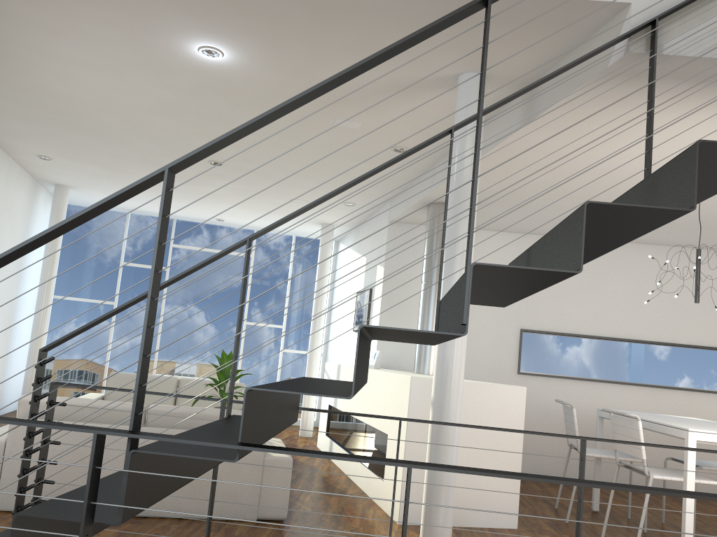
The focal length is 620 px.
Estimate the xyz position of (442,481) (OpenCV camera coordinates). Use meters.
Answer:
(0.39, 0.92, 2.90)

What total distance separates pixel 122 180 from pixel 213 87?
2820 millimetres

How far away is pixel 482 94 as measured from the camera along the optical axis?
1.47m

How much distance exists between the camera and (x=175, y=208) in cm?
710

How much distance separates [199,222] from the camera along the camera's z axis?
781 centimetres

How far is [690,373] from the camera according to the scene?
5577mm

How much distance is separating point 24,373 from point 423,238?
423 centimetres

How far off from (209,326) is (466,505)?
15.9 ft

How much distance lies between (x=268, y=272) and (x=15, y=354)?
2.98m

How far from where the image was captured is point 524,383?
5549 millimetres

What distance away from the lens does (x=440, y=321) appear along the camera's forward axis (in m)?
2.19

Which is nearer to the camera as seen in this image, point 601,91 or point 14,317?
point 601,91

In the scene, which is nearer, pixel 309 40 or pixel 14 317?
pixel 309 40

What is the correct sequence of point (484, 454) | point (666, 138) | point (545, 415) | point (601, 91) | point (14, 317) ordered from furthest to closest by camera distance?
1. point (14, 317)
2. point (545, 415)
3. point (484, 454)
4. point (666, 138)
5. point (601, 91)

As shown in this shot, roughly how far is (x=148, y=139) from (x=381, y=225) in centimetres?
231

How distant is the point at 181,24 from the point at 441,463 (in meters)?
2.41

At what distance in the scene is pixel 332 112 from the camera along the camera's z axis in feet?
12.6

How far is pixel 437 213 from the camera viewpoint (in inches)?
193

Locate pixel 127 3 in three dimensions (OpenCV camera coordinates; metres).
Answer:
(-1.05, -1.27, 2.81)

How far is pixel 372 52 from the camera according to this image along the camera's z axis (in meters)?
3.04

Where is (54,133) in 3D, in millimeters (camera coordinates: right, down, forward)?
(-2345, -1167, 4796)

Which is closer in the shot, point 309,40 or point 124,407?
point 309,40

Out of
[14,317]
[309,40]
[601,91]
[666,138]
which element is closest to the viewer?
[601,91]
